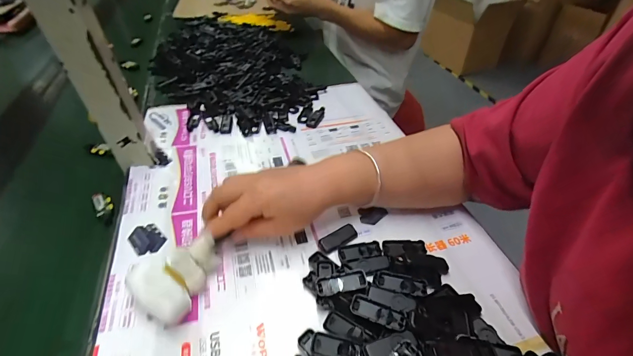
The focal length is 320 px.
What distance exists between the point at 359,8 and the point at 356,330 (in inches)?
32.01

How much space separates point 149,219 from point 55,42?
0.197 meters

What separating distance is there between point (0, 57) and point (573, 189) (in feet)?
4.317

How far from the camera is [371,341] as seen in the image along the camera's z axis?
26.8cm

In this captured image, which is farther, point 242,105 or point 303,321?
point 242,105

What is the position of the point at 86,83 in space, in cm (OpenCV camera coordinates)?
(-24.3, -10.0, 33.4)

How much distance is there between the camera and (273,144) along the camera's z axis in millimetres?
473

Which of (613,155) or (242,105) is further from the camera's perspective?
(242,105)

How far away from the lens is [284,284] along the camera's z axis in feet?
1.035

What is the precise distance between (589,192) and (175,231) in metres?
0.379

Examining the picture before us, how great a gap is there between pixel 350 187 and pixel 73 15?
0.310 metres

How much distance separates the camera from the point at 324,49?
758 mm

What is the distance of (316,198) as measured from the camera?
1.063 feet

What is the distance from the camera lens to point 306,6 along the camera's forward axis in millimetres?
856

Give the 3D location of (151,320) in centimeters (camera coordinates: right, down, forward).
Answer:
(-14.6, 12.6, 28.0)

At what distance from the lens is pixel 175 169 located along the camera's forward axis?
0.427 m

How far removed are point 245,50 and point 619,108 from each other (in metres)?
0.665

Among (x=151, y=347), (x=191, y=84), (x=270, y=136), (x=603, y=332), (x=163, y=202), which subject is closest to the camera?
(x=603, y=332)

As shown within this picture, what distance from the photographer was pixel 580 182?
227 millimetres

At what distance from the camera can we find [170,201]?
0.385m

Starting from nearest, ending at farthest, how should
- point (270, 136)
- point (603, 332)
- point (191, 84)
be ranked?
1. point (603, 332)
2. point (270, 136)
3. point (191, 84)

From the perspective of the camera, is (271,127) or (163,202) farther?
(271,127)

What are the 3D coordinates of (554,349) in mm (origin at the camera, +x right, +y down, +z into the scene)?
(197, 142, 261)
